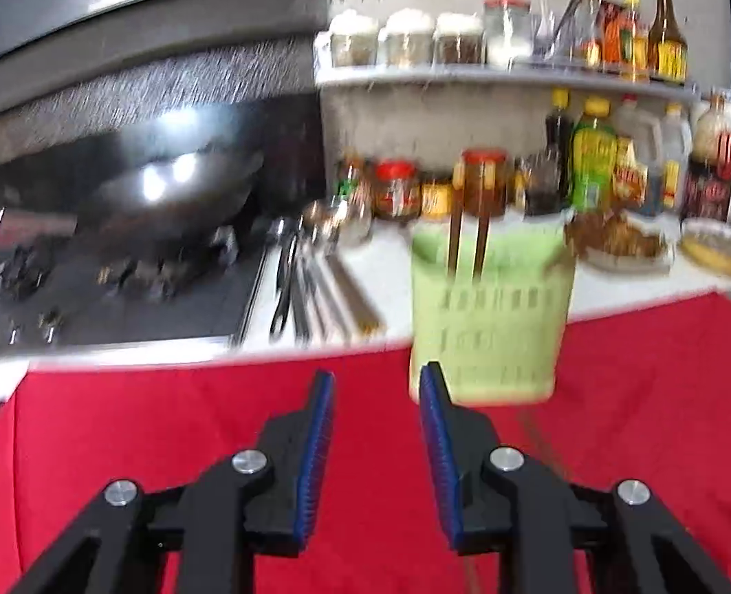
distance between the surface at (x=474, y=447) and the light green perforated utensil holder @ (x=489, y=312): 26.5 cm
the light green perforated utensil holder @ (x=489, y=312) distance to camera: 33.4 cm
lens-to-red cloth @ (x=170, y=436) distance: 35.4 cm
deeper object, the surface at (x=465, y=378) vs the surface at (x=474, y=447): the surface at (x=465, y=378)
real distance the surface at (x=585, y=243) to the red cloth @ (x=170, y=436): 62.7 cm
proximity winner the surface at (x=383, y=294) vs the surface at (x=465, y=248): the surface at (x=465, y=248)
